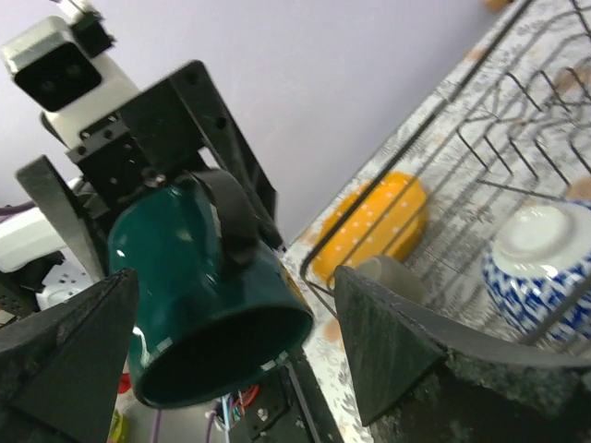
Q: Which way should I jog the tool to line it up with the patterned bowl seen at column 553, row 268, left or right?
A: right
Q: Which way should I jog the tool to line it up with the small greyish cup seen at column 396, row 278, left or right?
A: right
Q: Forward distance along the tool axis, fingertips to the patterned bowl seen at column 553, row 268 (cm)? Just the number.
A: 7.1
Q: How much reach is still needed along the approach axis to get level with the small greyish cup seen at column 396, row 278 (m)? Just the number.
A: 0.132
